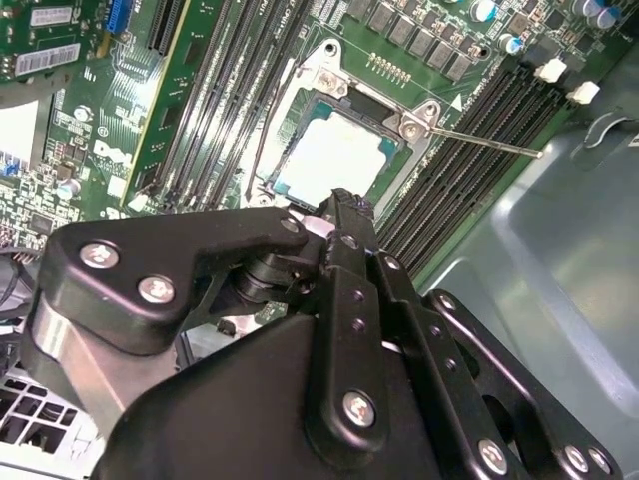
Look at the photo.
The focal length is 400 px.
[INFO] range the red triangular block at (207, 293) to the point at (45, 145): No red triangular block in view
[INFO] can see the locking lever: Yes
